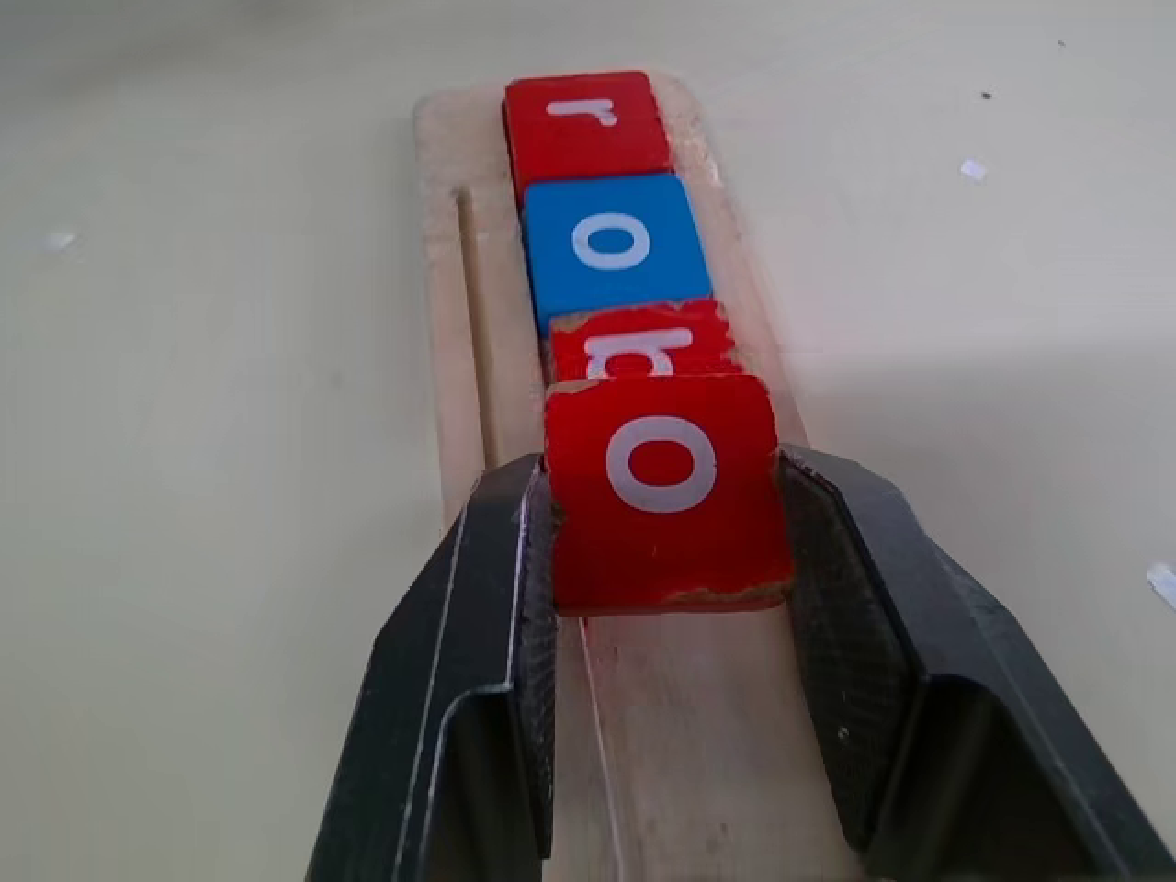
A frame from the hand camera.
Prompt: How wide should I open the fingers to get around the blue block? No need to be exact.
Response: The blue block: about 32 mm.

Prompt: Work out how far the wooden tray is from the camera's viewpoint. No need to be exact.
Response: Roughly 97 mm.

